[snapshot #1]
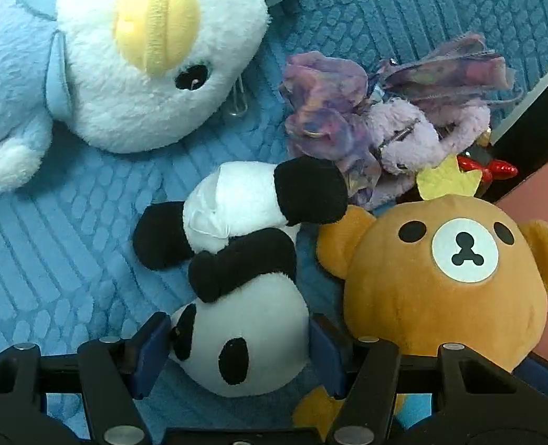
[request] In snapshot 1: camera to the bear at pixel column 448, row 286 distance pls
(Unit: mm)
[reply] Around 160 mm.
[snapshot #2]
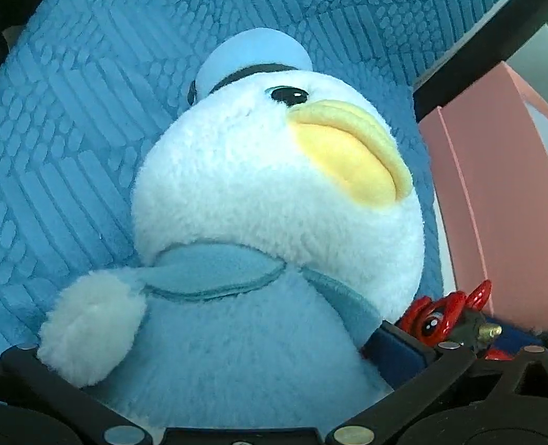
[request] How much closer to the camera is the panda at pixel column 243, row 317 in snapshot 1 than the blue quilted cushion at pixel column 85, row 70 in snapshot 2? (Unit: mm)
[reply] 72 mm.
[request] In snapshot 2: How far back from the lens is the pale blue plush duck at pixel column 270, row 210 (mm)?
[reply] Around 123 mm.
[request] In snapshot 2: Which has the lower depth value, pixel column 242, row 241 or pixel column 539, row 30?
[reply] Pixel column 242, row 241.
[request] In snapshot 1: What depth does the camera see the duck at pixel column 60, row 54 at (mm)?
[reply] Around 141 mm.
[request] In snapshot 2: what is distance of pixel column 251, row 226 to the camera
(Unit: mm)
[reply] Around 123 mm.
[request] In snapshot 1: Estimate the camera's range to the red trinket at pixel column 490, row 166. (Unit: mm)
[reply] Around 231 mm.
